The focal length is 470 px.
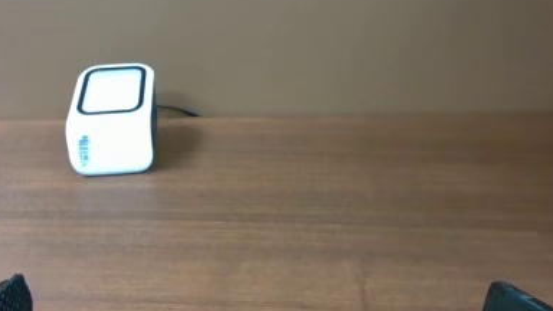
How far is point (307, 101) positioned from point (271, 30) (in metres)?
0.107

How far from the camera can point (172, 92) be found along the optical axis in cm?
62.2

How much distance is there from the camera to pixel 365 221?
0.428 meters

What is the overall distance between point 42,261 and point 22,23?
0.346m

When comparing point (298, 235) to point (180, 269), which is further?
point (298, 235)

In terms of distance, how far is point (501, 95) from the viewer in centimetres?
62.3

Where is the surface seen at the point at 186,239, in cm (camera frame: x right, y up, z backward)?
(-7.8, -7.3, -40.6)

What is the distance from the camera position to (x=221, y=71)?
0.607 metres

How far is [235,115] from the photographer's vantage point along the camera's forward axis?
64.0cm

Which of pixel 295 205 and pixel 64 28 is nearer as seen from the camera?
pixel 295 205

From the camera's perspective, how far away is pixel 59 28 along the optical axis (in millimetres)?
578

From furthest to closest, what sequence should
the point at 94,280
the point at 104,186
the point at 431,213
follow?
the point at 104,186
the point at 431,213
the point at 94,280

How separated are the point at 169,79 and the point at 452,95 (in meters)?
0.376

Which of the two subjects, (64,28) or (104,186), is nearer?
(104,186)

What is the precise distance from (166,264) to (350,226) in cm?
16.2

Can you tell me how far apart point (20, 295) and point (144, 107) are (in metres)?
0.427

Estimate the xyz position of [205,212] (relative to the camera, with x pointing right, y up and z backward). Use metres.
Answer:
(-0.068, -0.053, -0.443)

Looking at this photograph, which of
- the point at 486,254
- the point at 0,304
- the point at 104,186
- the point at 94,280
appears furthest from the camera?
the point at 104,186

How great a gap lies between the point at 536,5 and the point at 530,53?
61mm

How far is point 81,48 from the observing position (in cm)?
59.1

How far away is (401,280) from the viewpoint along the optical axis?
36.4 cm

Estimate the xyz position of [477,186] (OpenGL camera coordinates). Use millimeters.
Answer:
(200, -30, -478)

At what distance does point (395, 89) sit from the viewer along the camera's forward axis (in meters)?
0.619
